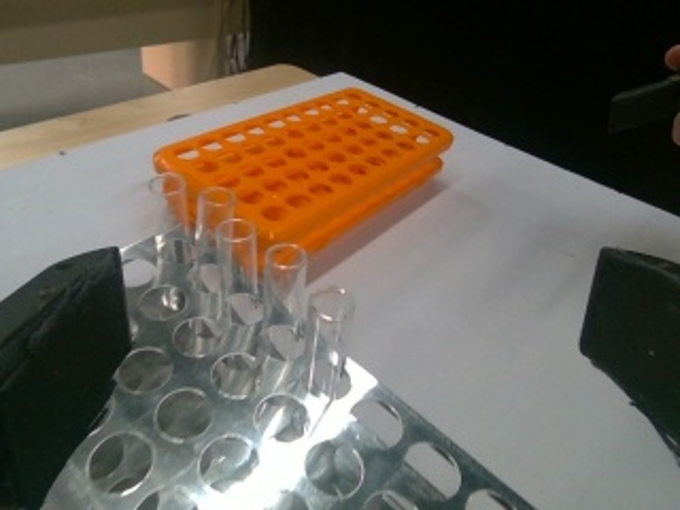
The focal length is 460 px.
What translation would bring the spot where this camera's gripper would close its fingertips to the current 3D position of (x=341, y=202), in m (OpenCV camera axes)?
(-0.001, -0.038, 0.206)

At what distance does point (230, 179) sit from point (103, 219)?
102mm

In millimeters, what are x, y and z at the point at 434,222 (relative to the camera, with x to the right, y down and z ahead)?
(80, -28, 402)

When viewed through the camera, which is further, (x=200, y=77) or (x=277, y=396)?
(x=200, y=77)

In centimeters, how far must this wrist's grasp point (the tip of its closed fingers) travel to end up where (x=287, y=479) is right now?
7.6

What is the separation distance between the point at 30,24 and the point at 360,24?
964 millimetres

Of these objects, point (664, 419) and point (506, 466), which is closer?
point (664, 419)

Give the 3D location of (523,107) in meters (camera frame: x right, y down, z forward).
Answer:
(0.420, -0.340, 1.091)

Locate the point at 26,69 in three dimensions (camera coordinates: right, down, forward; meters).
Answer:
(-1.446, -0.859, 2.010)

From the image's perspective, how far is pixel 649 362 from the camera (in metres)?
0.08

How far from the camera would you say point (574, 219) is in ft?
1.47

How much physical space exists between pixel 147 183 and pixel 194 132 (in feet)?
0.33

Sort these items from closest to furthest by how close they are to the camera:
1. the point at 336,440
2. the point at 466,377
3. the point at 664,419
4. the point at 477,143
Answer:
the point at 664,419
the point at 336,440
the point at 466,377
the point at 477,143

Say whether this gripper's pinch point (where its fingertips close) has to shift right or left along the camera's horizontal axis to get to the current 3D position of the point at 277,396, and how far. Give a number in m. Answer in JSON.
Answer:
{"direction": "left", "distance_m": 0.024}

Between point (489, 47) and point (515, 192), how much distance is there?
2.547 feet

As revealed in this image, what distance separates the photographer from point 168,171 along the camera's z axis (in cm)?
30.7

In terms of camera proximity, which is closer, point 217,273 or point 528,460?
point 217,273

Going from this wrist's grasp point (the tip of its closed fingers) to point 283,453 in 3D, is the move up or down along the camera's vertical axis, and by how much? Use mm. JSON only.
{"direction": "down", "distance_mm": 62}

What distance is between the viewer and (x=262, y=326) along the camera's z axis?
0.611ft

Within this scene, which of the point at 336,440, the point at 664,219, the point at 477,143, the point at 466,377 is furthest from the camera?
the point at 477,143

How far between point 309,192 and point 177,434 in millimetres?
198

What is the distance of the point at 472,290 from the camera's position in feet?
1.12

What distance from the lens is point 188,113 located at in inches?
20.28

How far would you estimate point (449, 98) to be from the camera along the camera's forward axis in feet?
3.97

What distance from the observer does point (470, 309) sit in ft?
1.07

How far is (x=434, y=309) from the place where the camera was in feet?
1.05

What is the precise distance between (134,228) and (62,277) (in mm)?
273
